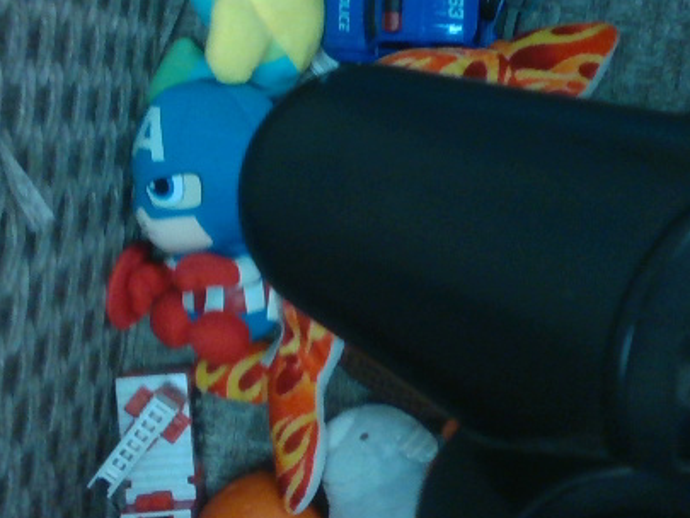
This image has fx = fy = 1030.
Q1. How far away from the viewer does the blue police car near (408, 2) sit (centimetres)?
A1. 55.0

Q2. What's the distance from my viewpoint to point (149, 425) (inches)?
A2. 23.7

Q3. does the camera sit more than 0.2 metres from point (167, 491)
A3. yes

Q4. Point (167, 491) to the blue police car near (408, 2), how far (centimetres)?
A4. 31.1

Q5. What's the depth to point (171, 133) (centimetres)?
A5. 53.6

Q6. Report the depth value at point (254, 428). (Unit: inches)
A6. 25.0

